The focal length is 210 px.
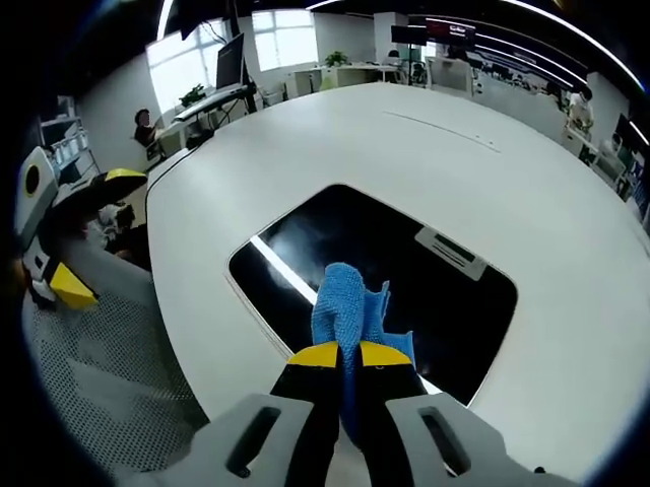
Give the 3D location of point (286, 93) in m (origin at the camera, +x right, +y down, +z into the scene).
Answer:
(-1.118, -3.468, 3.840)

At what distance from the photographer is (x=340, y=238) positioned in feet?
0.61

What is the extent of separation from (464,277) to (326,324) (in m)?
0.11

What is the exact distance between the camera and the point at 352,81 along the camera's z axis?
9.938 ft

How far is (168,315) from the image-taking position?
0.15m

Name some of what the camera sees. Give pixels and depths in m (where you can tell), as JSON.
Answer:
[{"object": "mirror", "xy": [376, 279]}, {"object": "blue cloth", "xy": [344, 304], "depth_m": 0.113}, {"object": "white table", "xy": [305, 131], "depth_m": 0.388}]

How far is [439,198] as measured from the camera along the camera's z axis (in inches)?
8.57

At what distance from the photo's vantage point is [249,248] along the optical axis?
0.620 feet

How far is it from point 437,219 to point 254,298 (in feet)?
0.60

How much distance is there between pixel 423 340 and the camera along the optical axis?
12.2 cm

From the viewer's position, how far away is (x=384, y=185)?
0.784 ft

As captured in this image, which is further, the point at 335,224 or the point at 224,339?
the point at 335,224

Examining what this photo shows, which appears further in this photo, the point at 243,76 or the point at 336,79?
the point at 336,79

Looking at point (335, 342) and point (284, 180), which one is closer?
point (335, 342)

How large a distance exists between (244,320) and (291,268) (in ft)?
0.19

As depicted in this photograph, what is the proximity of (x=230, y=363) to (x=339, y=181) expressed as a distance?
22.3cm

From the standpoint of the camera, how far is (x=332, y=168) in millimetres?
273

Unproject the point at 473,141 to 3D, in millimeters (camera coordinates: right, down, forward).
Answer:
(281, -217, 334)
